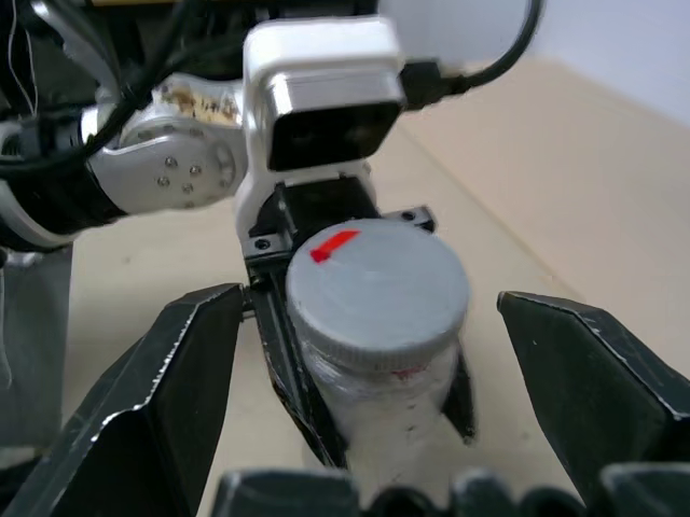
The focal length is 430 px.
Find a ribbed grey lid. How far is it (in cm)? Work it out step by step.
Position in the image: (380, 306)
Edges: (287, 295), (469, 295)
Size in pixels = 469 − 287 = 182 px
True size ≈ 4.4 cm
Distance = focal length × true size / size in pixels = 430 × 4.4 / 182 = 10.4 cm
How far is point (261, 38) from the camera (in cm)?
12.2
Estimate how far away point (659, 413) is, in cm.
5.9
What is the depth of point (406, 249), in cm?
11.6
